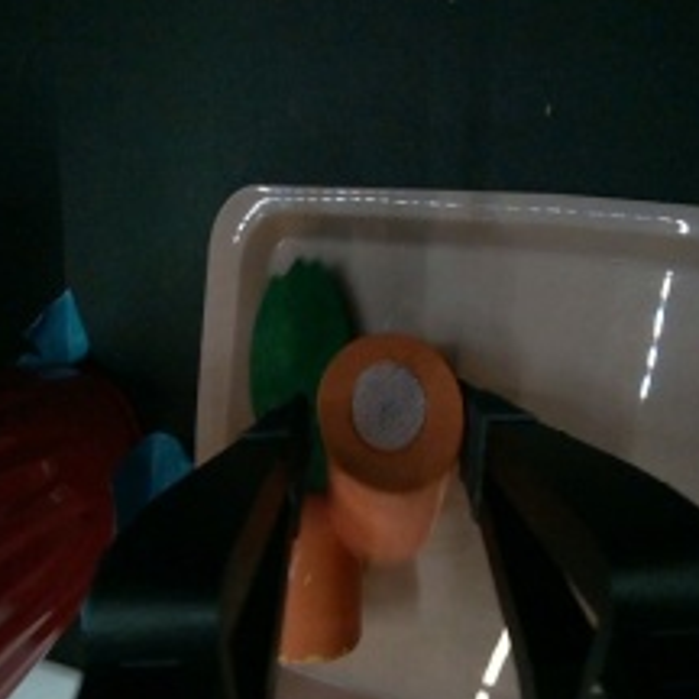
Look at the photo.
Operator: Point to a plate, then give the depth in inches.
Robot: [584, 360], 6.2 in
